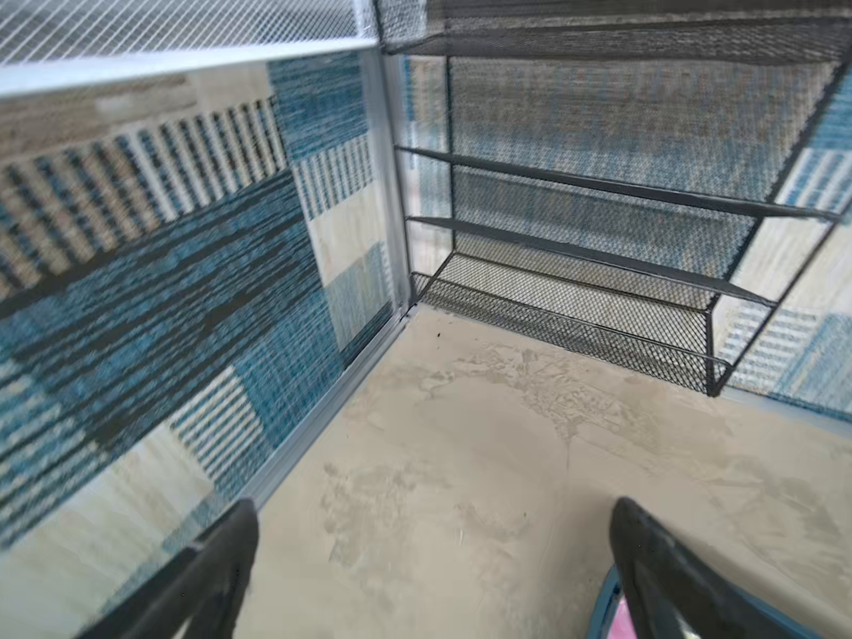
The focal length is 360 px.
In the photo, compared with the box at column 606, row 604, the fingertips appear higher.
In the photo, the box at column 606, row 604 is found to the right of the gripper.
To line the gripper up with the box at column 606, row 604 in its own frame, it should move 12.3 cm right and 20.6 cm down.
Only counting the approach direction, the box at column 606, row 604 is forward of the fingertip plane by 7.7 cm.
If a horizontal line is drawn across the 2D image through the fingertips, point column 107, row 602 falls below it.
